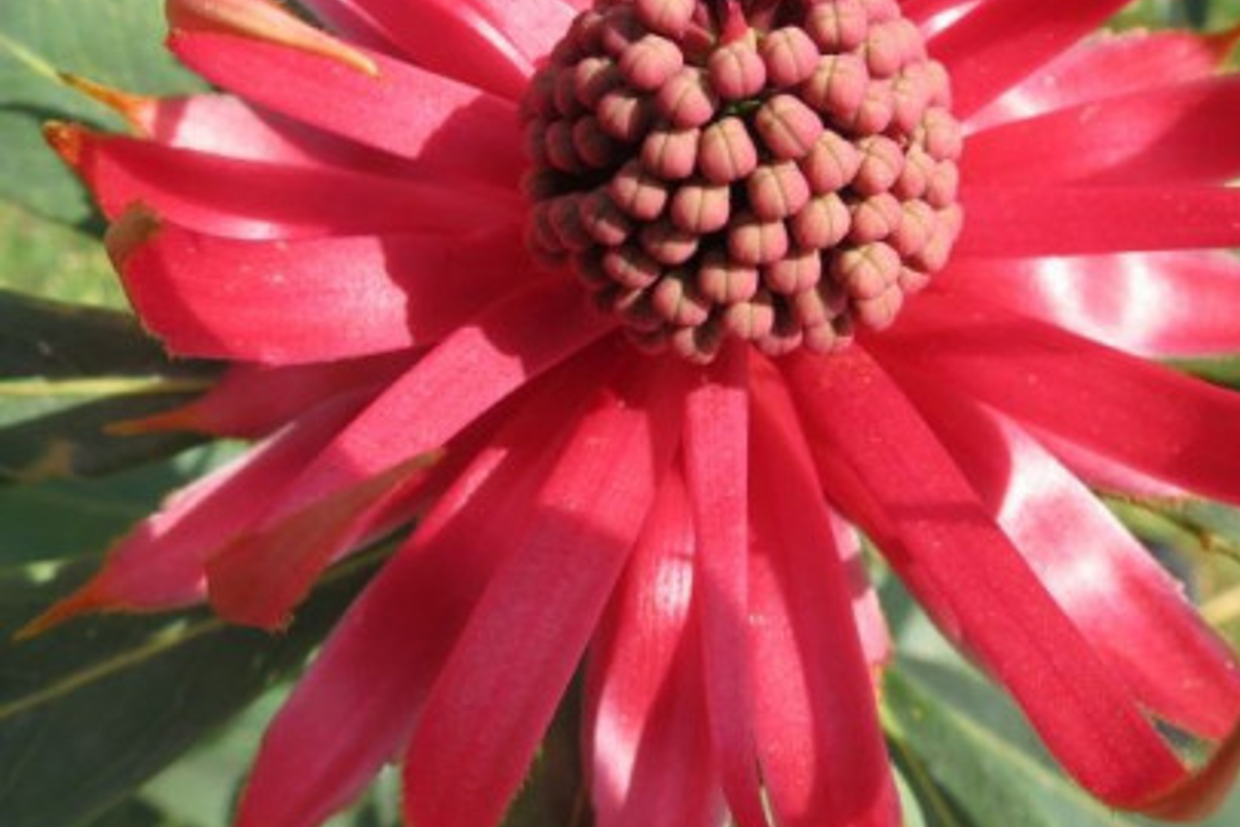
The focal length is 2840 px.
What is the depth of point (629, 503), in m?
0.29
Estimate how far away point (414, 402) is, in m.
0.28
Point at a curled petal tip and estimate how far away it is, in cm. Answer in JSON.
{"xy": [249, 16], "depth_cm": 27.2}
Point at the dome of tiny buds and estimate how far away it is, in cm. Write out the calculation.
Pixel: (745, 148)
Edge pixels: (525, 96), (956, 200)
Size in pixels = √((956 - 525)² + (200 - 96)²) = 443 px
True size ≈ 4.4 cm
Depth = focal length × true size / size in pixels = 2840 × 4.4 / 443 = 28.2 cm
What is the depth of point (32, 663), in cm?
33.0
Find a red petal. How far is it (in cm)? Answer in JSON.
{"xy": [1119, 405], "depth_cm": 28.4}
